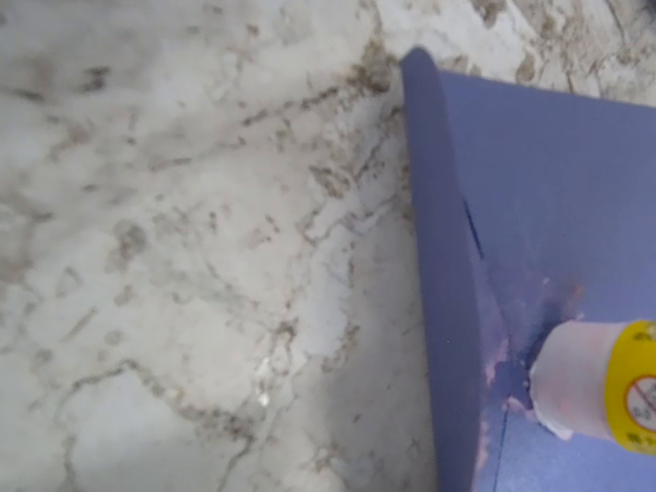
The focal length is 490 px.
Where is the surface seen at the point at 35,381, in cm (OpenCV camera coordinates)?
(-3.8, 1.8, 7.4)

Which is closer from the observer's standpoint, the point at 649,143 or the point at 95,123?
the point at 95,123

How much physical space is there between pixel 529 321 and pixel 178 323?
0.068 m

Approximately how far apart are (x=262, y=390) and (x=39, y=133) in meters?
0.045

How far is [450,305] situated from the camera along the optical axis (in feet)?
0.288

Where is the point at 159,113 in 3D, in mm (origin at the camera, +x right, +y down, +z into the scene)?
(-24, -18, 83)

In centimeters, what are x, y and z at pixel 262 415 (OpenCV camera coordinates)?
(-1.0, 2.6, 8.2)

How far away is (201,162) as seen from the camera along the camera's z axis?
0.275 ft

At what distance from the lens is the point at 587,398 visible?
0.081 metres

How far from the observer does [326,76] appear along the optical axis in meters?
0.092

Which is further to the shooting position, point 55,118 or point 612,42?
point 612,42

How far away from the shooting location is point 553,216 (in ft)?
0.341

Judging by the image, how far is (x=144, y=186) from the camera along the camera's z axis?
81mm

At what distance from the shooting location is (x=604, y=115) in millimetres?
112

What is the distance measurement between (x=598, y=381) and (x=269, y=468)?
60 mm

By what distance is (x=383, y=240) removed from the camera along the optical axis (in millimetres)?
92

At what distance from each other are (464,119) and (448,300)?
0.115 feet

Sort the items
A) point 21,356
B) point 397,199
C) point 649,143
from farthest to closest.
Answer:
point 649,143, point 397,199, point 21,356

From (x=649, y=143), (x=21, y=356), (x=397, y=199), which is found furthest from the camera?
(x=649, y=143)

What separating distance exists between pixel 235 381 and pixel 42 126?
0.137ft

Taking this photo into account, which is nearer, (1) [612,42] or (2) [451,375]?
(2) [451,375]

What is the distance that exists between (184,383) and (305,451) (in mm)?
23

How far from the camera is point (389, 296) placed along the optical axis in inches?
3.61
